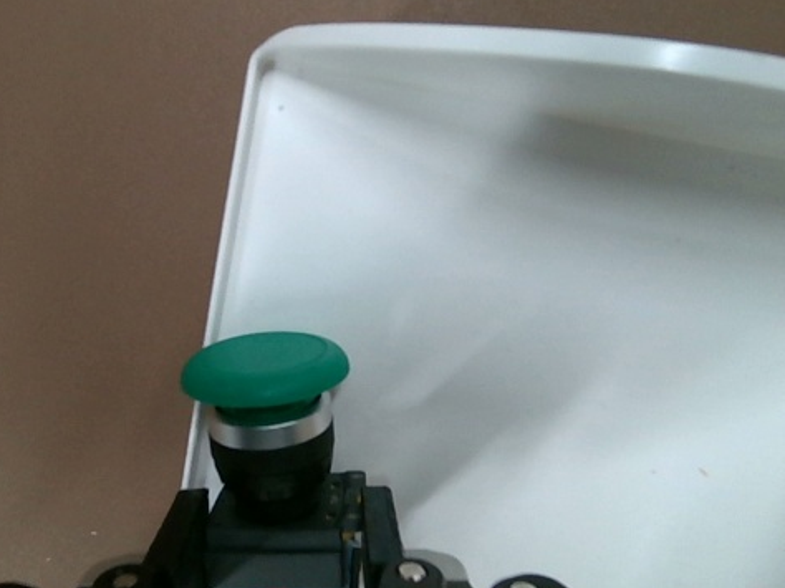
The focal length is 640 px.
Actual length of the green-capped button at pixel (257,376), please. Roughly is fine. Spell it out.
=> four centimetres
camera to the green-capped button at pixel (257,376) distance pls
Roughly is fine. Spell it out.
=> fourteen centimetres
